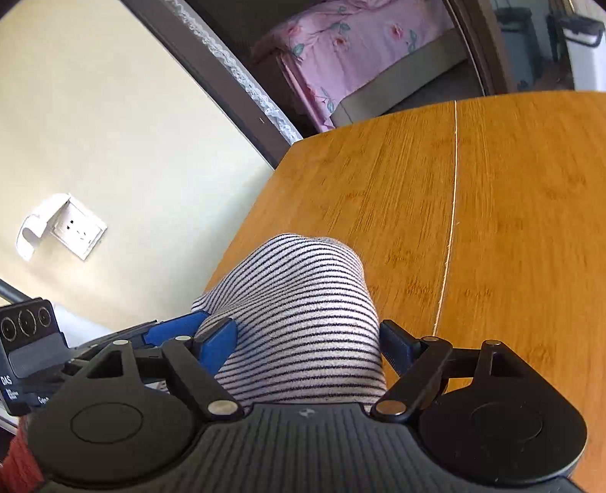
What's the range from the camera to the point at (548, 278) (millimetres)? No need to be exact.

123 mm

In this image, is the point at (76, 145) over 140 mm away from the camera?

yes

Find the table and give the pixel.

(514, 212)

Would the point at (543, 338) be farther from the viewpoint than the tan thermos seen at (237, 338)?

no tan thermos visible

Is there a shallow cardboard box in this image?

no

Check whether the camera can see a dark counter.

no

